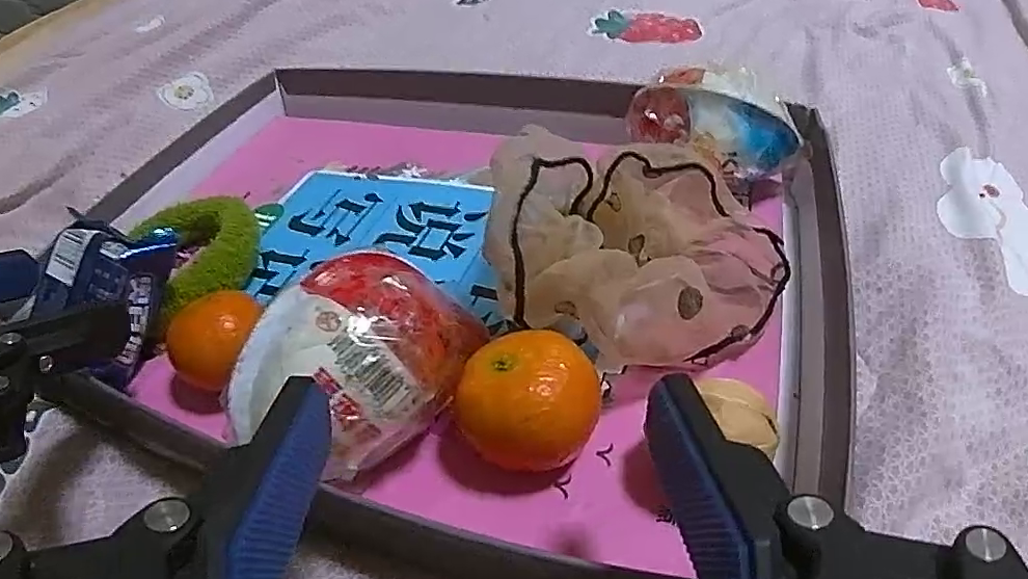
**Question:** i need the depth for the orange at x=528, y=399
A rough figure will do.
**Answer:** 15 cm.

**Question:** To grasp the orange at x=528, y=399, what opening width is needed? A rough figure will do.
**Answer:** 4 cm.

